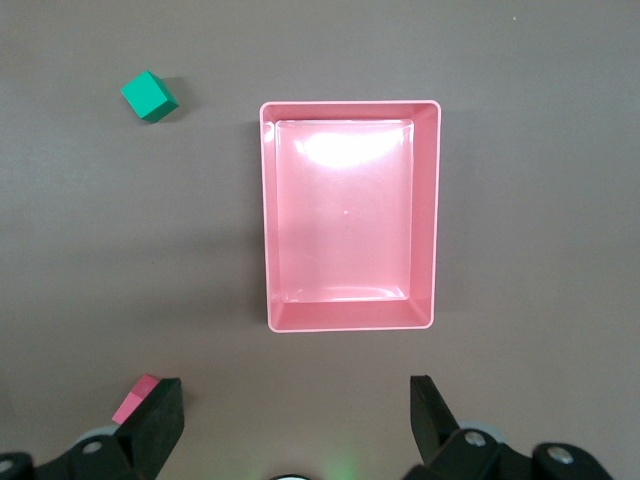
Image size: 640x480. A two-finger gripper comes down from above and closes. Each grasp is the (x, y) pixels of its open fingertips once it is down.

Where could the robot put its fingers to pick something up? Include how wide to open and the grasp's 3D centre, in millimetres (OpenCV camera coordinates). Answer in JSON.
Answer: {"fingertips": [[153, 67], [156, 129]], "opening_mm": 90, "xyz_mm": [-252, -214, 576]}

